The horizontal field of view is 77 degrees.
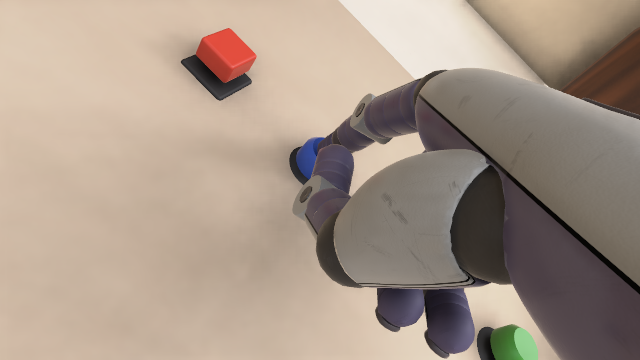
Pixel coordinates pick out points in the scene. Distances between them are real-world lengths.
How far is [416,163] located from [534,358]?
0.202 metres

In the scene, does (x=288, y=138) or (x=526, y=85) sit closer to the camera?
(x=526, y=85)

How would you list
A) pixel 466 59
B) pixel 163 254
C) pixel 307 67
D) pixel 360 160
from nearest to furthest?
1. pixel 163 254
2. pixel 360 160
3. pixel 307 67
4. pixel 466 59

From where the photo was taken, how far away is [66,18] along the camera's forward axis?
0.668ft

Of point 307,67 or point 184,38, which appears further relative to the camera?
point 307,67

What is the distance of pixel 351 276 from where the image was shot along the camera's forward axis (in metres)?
0.113

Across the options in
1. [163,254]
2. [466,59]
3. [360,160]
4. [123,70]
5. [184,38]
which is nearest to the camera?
[163,254]

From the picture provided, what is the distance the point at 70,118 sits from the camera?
0.587 ft

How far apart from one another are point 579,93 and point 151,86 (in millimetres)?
477

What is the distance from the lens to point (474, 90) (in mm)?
100

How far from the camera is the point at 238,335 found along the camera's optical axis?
17.1cm

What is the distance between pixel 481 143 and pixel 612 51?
0.506m

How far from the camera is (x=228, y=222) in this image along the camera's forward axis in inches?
7.68

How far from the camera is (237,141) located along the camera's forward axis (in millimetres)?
223

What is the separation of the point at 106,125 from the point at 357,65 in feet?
0.671

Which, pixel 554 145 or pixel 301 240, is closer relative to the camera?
pixel 554 145

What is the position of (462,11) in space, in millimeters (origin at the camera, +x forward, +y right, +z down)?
(552, 195, -231)

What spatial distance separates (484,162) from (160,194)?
14.7 centimetres

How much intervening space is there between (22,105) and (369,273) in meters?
0.163

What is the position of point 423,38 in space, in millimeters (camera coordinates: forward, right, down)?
(437, 112, -153)

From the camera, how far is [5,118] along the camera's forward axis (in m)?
0.164

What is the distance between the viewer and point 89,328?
14.4 cm

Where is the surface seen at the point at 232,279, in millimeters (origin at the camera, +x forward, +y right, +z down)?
(182, -39, 45)
